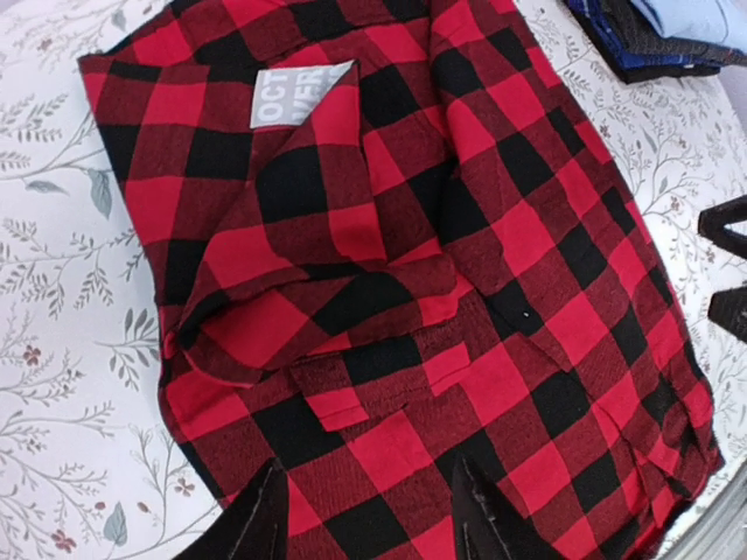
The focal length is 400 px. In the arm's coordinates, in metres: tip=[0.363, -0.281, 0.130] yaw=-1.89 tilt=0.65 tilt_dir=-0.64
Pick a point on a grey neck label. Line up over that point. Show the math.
Grey neck label: at (293, 95)
Spot straight below the gripper: (321, 407)
Gap right in the picture ≈ -0.022 m
Gap up in the picture ≈ 0.189 m
Picture right, in the arm's axes = (cos(yaw), sin(yaw)) = (cos(-1.89), sin(-1.89)) = (-0.314, -0.949)
Picture up, in the arm's axes = (-sin(yaw), cos(yaw)) = (0.949, -0.314)
Move = gap right × picture right + gap up × picture up = -0.022 × (-0.314, -0.949) + 0.189 × (0.949, -0.314) = (0.186, -0.038) m
Goal = tip + move = (0.363, -0.281) + (0.186, -0.038) = (0.549, -0.319) m
Length of the move = √(0.186² + (-0.038)²) = 0.190 m
Already lined up (within 0.02 m)? 0.190 ≥ 0.02, so no
